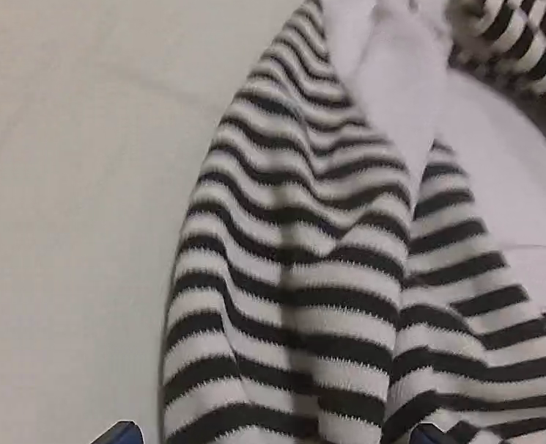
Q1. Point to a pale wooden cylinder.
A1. no pale wooden cylinder in view

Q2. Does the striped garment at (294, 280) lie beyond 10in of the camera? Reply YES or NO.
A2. NO

